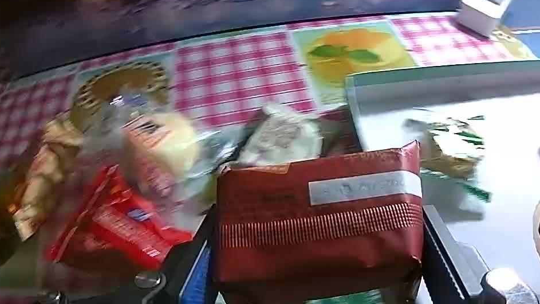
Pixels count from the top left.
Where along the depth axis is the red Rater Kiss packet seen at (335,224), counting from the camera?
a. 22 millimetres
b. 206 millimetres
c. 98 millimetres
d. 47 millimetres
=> c
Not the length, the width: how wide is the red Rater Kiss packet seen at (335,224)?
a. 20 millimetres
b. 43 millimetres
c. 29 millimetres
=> b
